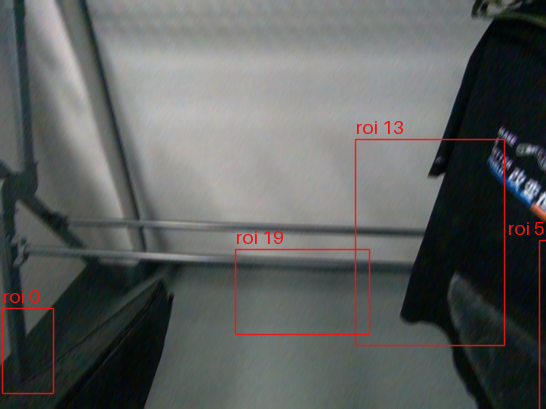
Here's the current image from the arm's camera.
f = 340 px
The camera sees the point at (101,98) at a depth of 131 cm.
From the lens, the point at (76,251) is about 103 cm away.
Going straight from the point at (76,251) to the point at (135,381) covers 111 cm.
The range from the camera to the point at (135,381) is 8 cm.
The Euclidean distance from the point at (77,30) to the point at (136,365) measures 144 cm.
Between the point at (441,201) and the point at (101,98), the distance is 126 cm.
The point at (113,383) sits 7 cm from the camera.
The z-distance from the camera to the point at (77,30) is 118 cm.
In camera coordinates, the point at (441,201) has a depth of 74 cm.
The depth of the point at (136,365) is 8 cm.
